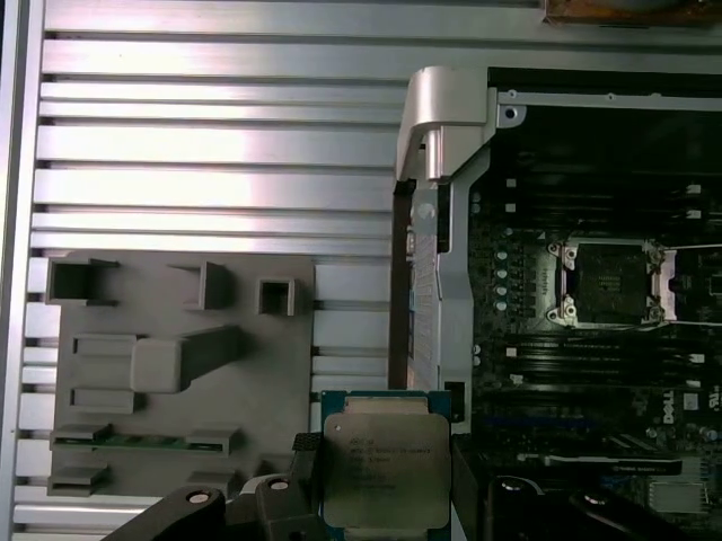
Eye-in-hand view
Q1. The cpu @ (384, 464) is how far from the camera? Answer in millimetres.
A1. 150 mm

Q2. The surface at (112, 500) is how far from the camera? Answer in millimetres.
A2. 380 mm

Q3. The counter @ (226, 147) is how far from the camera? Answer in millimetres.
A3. 398 mm

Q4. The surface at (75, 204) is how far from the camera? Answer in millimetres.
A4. 398 mm

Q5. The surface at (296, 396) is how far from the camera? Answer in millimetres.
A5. 381 mm

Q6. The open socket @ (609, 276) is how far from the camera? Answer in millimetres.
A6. 365 mm

